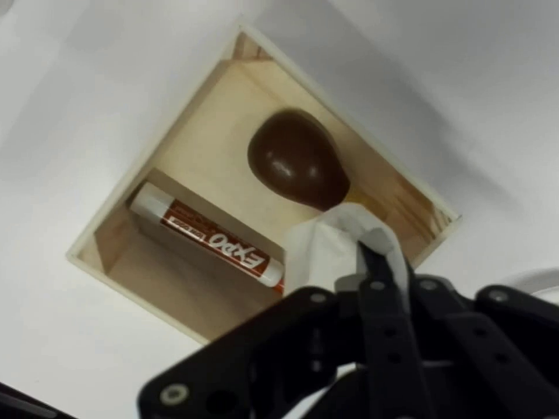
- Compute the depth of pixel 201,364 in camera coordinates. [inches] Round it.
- From the lens, pixel 201,364 is about 4 in away.
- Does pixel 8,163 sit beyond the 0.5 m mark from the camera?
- No.
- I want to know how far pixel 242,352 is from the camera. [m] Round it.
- In this image, the depth of pixel 242,352 is roughly 0.10 m.
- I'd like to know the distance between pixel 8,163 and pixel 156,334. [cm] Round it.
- From pixel 8,163 to pixel 156,334 it is 13 cm.
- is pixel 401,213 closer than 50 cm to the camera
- Yes.
